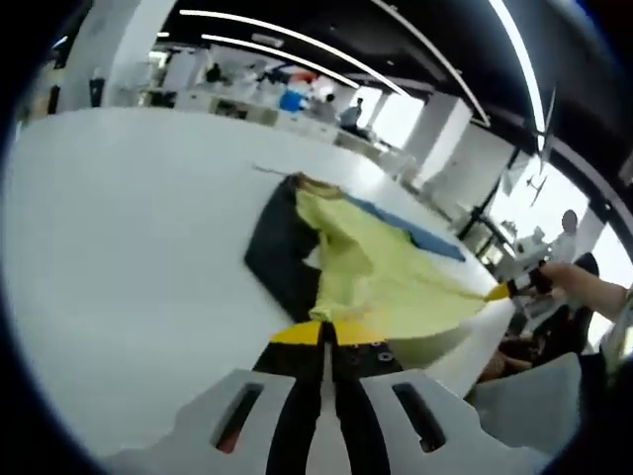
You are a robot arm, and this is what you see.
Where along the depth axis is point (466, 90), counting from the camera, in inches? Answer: About 97.8in from the camera.
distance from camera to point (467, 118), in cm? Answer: About 332.4cm from the camera.
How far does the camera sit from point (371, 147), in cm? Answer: 266.0cm or so.
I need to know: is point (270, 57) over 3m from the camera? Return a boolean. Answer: True
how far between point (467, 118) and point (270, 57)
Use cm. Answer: It's about 559.1cm.
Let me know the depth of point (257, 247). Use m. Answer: Somewhere near 0.253m.
